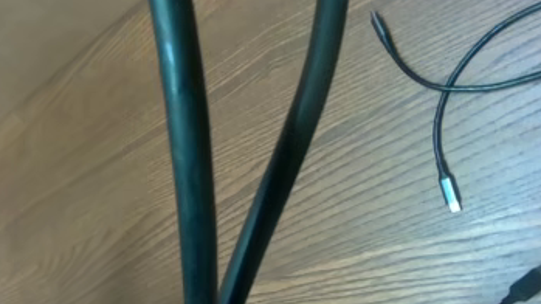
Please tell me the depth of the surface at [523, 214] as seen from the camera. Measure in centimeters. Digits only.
39.9
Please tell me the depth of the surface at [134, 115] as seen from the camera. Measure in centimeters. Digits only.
63.7
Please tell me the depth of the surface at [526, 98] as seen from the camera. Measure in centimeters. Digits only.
40.5
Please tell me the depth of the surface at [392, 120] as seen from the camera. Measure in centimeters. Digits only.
45.8
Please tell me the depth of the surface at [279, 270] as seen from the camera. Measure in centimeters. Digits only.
50.8
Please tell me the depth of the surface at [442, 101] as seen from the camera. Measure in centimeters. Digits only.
43.7
